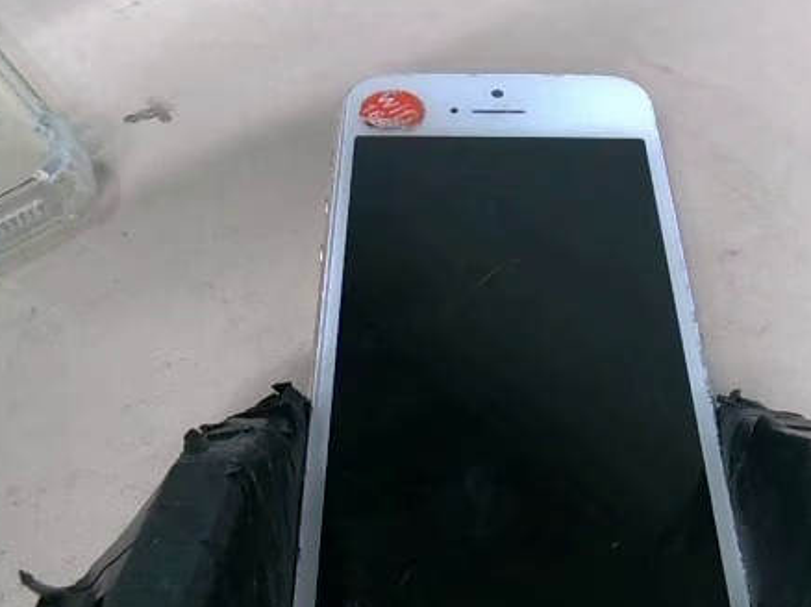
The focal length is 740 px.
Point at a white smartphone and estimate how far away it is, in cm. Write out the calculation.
Position in the image: (508, 432)
Endpoints: (306, 447), (719, 447)
Size in the image = 719 − 306 = 413 px
True size ≈ 5.5 cm
Distance from the camera = focal length × true size ÷ size in the image = 740 × 5.5 ÷ 413 = 9.9 cm
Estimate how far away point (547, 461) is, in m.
0.095
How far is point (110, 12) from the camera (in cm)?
15.0
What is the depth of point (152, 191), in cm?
12.9
